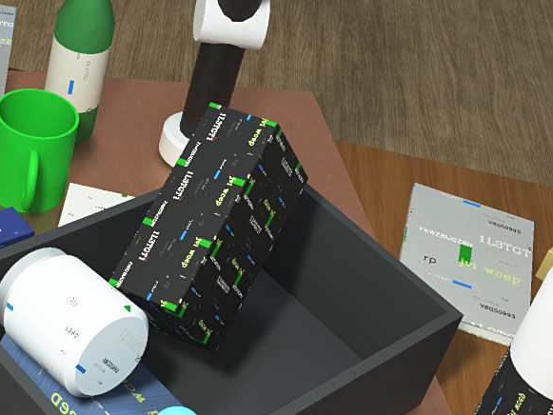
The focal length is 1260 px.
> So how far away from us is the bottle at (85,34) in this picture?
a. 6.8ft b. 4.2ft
b
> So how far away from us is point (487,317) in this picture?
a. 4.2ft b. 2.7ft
a
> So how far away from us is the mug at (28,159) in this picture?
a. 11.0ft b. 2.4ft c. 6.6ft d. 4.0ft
d
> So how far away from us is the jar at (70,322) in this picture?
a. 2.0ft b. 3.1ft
b
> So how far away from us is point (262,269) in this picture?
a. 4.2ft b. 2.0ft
a
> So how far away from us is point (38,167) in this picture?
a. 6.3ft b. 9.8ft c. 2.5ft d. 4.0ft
d
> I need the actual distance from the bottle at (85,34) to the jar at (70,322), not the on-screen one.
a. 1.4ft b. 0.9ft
a
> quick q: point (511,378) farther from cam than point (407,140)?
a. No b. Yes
a
